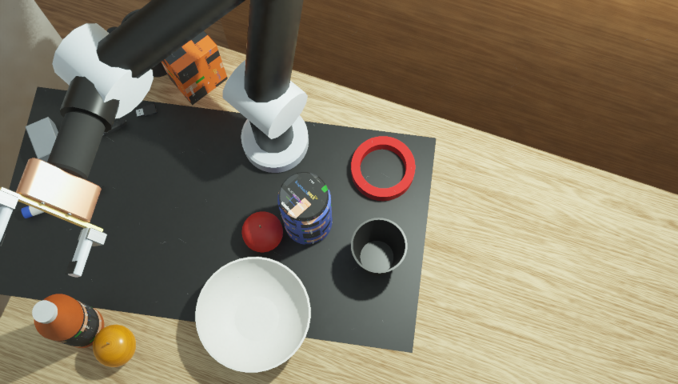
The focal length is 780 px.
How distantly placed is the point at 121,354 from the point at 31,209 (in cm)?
29.2

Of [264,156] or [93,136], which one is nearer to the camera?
[93,136]

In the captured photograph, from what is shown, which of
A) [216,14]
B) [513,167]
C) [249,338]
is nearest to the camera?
[216,14]

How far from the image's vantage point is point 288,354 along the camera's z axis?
115.7 cm

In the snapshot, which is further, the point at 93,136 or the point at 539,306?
the point at 539,306

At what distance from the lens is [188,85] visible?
4.125ft

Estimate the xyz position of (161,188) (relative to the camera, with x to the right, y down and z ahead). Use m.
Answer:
(-0.294, -0.006, 1.280)

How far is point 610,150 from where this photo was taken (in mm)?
1732

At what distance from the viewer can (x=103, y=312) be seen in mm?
1221

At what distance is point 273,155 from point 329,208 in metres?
0.172

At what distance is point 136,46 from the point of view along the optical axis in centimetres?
91.8

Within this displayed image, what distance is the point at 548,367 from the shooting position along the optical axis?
119.2cm

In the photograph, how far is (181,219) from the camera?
4.146 ft

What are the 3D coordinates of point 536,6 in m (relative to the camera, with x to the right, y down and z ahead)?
(0.337, -0.318, 1.324)

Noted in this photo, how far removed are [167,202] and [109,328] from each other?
226 mm

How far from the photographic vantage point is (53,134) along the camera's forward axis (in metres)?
1.272

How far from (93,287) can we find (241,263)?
0.246 metres

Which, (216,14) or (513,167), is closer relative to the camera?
(216,14)

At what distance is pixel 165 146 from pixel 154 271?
214mm

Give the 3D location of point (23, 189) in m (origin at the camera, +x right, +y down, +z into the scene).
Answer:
(-0.360, -0.003, 0.885)

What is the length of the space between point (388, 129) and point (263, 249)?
0.978 ft

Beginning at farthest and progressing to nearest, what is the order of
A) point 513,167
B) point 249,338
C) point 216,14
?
point 513,167 > point 249,338 > point 216,14

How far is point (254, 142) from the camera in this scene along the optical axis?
126.5 centimetres
